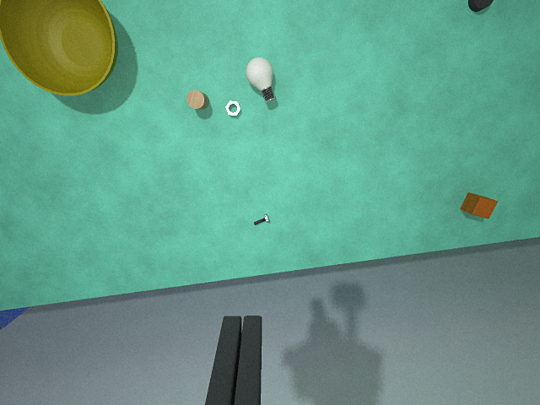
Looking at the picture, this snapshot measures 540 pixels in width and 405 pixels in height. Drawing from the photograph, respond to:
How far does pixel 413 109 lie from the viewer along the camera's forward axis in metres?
0.404

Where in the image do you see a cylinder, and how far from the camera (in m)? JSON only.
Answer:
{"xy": [197, 99], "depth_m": 0.370}

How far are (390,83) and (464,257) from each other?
65.2 centimetres

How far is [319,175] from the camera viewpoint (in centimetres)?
43.3

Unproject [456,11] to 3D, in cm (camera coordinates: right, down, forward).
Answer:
(25.4, -26.0, 36.7)

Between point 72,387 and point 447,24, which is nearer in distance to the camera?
point 447,24

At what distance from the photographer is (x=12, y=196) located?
0.442m

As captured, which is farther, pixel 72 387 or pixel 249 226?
pixel 72 387

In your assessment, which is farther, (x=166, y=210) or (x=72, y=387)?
(x=72, y=387)

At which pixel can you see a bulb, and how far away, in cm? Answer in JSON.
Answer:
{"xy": [261, 77], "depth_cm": 35.8}

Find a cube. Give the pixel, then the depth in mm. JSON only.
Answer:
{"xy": [478, 205], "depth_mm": 417}

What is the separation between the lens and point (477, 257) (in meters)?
0.780

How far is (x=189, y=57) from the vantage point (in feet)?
1.257

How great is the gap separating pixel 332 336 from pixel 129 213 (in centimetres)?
48.1

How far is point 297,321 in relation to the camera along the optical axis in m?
0.648

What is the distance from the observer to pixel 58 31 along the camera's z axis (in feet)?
1.211

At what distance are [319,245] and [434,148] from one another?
9.39 inches

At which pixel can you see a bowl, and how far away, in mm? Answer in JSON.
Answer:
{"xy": [60, 43], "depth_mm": 374}

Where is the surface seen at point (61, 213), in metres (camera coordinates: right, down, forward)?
(-0.349, 0.019, 0.451)

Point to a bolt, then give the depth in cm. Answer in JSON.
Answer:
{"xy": [262, 220], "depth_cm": 44.6}

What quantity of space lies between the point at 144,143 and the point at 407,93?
1.320 ft

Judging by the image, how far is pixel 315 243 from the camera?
468 mm

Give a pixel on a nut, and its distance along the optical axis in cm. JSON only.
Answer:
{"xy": [229, 105], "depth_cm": 39.2}
